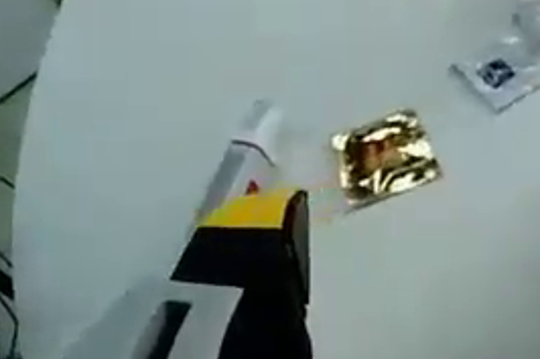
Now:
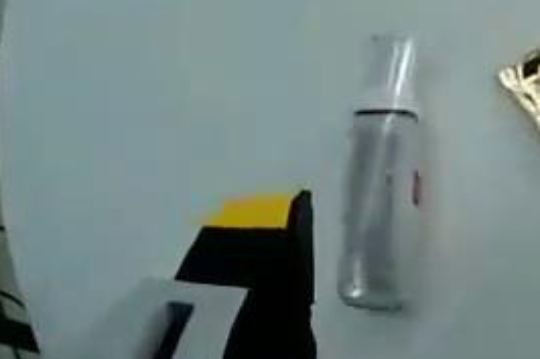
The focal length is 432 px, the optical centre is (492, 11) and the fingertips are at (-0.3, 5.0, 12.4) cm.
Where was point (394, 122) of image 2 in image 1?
[251, 154]
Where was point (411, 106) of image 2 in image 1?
[267, 149]
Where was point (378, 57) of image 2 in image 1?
[255, 113]
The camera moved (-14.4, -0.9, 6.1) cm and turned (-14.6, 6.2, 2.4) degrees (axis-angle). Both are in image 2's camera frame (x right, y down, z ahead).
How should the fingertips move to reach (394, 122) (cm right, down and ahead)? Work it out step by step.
In image 1: (251, 154)
Lens distortion: too large to triangulate
Estimated depth ≈ 17.4 cm
Right of the camera ≈ -4.1 cm
Down from the camera ≈ 4.7 cm
Offset = (right, down, depth) - fingertips = (-4.1, 4.7, 17.4) - (-0.3, 5.0, 12.4) = (-3.8, -0.3, 5.0) cm
Between the fingers? no
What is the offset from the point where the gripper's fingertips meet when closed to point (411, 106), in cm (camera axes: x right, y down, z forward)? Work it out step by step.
In image 1: (267, 149)
Lens distortion: too large to triangulate
Estimated depth ≈ 18.3 cm
Right of the camera ≈ -3.6 cm
Down from the camera ≈ 4.1 cm
Offset = (right, down, depth) - fingertips = (-3.6, 4.1, 18.3) - (-0.3, 5.0, 12.4) = (-3.3, -0.9, 5.9) cm
Between the fingers? no
